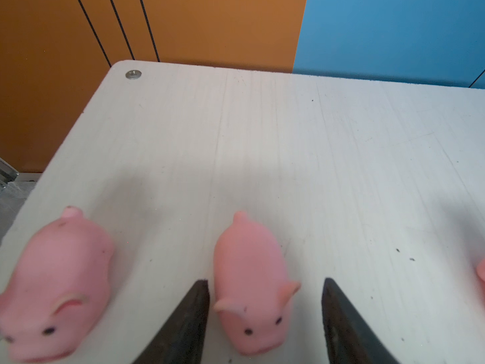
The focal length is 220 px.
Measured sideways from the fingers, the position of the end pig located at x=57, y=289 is 2.8 inches left.
